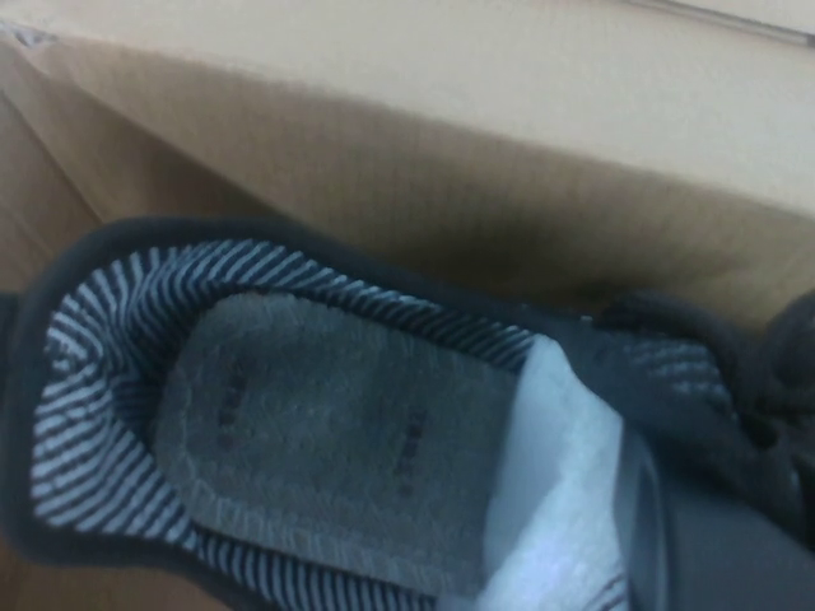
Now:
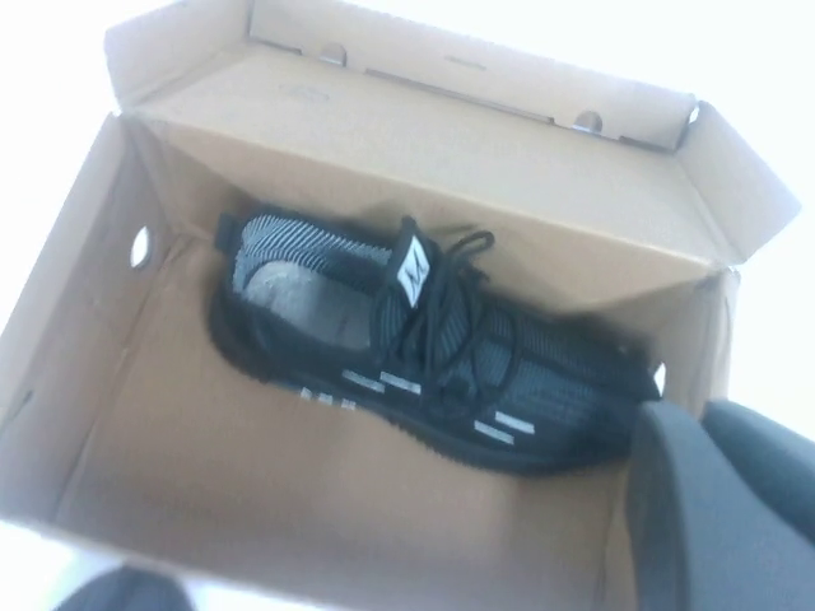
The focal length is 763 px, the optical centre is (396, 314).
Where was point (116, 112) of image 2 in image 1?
out of view
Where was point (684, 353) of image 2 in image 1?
out of view
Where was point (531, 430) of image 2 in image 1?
out of view
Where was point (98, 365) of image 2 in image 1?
out of view
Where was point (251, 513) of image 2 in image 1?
out of view
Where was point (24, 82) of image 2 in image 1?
out of view
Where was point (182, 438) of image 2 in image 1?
out of view
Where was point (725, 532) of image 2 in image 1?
on the gripper
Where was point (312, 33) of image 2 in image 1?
out of view
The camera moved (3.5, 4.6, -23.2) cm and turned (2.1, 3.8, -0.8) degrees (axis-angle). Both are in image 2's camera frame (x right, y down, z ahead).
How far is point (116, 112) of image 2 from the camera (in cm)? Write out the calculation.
Same point in image 1: out of view, so can't triangulate
Depth ~ 38.7 cm
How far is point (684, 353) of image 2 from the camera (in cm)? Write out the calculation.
Same point in image 1: out of view, so can't triangulate
Depth ~ 40.3 cm
